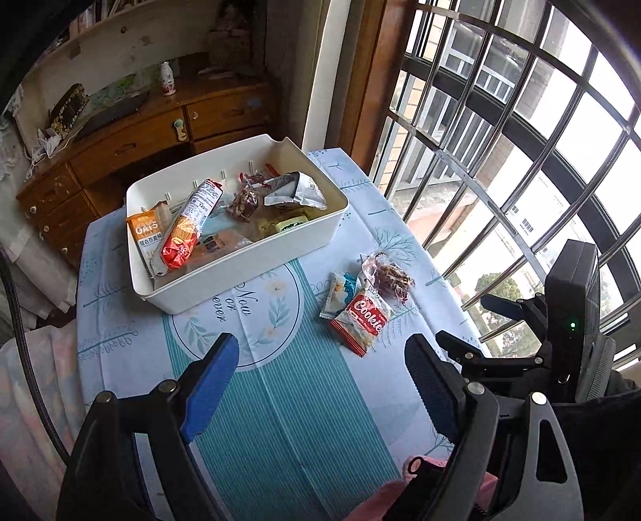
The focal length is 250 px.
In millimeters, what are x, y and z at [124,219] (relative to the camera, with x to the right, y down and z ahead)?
(-410, -111, 394)

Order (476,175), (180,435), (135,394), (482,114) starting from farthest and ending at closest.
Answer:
(476,175) > (482,114) > (135,394) > (180,435)

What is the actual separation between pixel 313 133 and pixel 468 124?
1.554 feet

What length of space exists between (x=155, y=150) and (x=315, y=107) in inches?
23.06

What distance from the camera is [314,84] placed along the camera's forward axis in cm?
52.9

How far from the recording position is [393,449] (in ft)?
0.85

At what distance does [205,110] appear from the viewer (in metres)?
0.65

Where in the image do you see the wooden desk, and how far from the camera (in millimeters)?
(132,140), 583 millimeters

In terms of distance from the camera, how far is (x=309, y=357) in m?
0.32

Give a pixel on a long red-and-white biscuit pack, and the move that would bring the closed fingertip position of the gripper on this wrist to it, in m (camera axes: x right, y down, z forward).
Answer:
(188, 229), offset (-0.178, -0.093, 0.172)

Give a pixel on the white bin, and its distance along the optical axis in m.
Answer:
(240, 265), 0.309 m

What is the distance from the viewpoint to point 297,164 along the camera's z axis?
0.42 m

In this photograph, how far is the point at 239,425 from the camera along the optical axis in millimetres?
258

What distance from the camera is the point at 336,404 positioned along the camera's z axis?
0.29m

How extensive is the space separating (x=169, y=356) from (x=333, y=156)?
1.742ft

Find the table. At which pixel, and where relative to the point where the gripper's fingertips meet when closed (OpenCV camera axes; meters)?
(120,321), offset (-0.318, 0.045, 0.166)

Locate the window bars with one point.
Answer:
(521, 160)

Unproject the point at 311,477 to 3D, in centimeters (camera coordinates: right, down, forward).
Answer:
(-1.0, 26.1, 23.2)

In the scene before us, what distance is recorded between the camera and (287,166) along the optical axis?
456 mm

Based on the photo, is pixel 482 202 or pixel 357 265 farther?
pixel 482 202

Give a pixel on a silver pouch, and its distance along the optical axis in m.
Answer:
(295, 190), 0.346 m

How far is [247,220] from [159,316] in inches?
8.18

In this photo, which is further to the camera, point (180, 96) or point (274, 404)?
point (180, 96)
